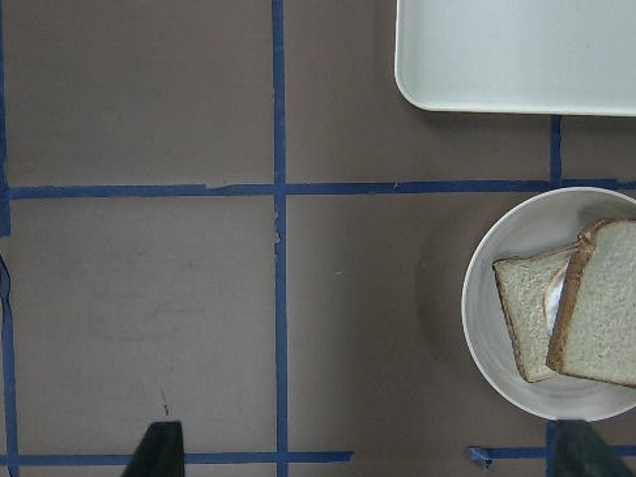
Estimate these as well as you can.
Q1. If only the left half of the picture were kept, would the part of the plate at (549, 222) be cropped out?
A1. yes

Q2. Of the gripper's left or right sides in the wrist camera view, which one has the bread at (620, 292)?
A2. right

